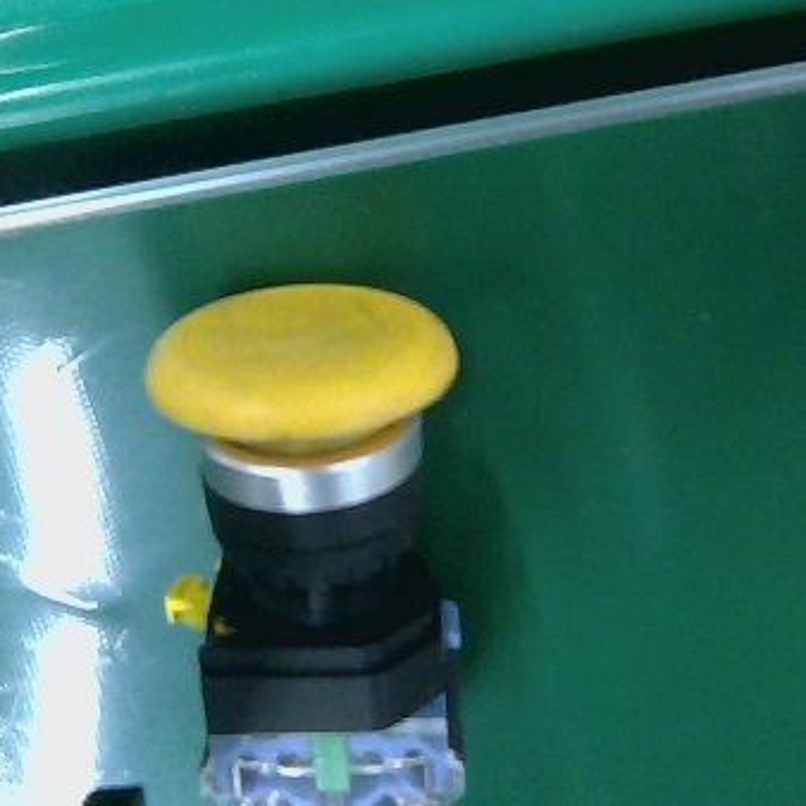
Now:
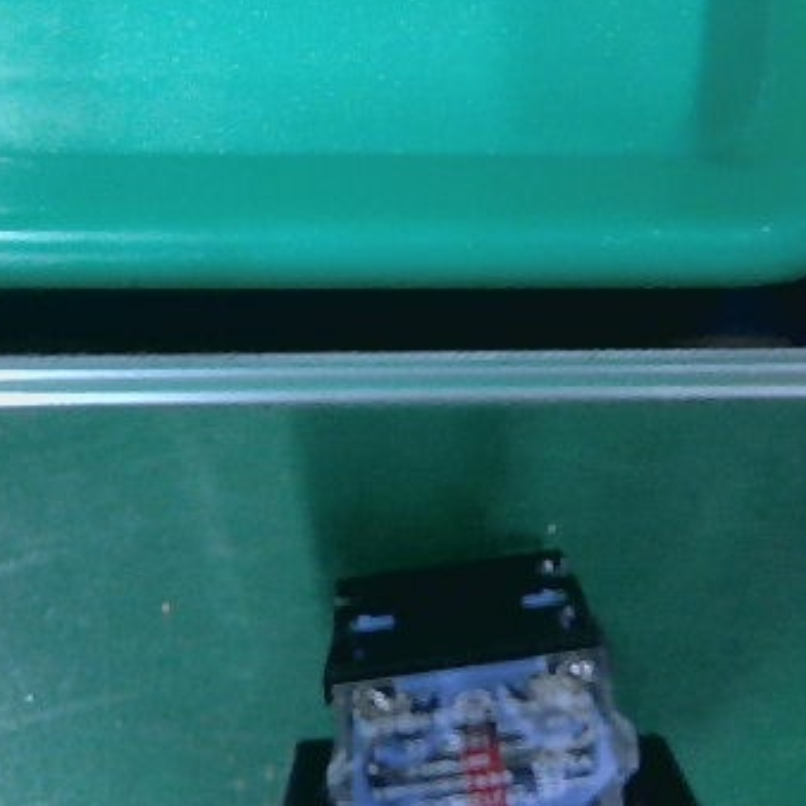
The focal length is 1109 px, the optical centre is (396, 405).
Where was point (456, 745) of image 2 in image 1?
moved
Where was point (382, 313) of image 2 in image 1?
[511, 107]
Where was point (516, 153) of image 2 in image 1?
out of view
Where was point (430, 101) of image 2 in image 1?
out of view
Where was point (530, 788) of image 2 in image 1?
on the gripper
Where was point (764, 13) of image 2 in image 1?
out of view
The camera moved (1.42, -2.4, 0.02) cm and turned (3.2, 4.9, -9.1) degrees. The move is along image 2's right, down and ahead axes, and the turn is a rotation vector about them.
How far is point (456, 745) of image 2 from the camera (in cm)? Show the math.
Same point in image 1: it moved, so can't triangulate
Depth by eye ~ 13.4 cm
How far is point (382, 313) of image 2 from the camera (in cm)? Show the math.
Same point in image 1: (511, 107)
Lens distortion: small
Corrected for the turn = (511, 107) rotated by (-3.2, -4.9, 9.1) degrees = (455, 188)
Parallax in y = 188 - 313 = -125 px
Pixels from centre = 188 - 405 = -217 px
Depth = (focal length * move down - pixels from centre * move ahead) / parallax = (1109 * (-2.4) - (-217) * 0.02) / (-125) = (-2661.6 - (-4.34)) / (-125) = -2657.26 / (-125) = 21.3 cm
